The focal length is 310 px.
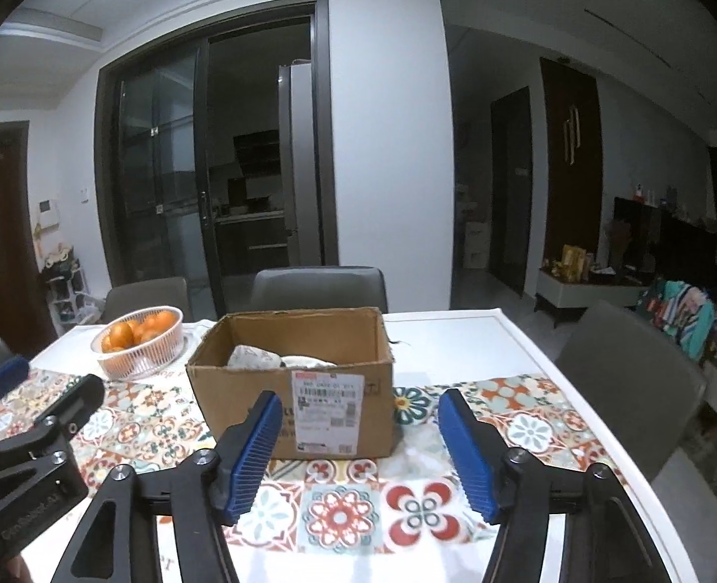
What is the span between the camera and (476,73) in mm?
2540

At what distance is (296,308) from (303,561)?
0.631m

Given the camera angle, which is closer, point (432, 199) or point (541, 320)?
point (432, 199)

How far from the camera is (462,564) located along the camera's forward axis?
19.7 centimetres

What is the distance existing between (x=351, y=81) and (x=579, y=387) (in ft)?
4.936

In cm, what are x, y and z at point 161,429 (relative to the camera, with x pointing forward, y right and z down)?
(38.3, -31.8, 21.4)

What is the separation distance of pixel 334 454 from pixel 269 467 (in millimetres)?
89

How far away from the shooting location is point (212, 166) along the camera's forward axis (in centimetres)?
327.3

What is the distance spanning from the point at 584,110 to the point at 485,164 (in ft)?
4.971

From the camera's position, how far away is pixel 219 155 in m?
3.218

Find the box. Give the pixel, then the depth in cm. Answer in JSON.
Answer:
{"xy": [295, 384], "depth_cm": 29.9}

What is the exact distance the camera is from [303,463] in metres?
0.344

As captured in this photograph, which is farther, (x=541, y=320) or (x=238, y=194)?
(x=238, y=194)

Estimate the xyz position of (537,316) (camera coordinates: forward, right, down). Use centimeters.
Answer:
(230.3, 153.2, 18.9)

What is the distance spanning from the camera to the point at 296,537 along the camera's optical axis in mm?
240

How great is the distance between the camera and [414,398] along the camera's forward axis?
459 millimetres

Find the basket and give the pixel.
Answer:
(138, 347)

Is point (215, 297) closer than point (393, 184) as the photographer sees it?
No

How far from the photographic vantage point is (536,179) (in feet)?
7.400
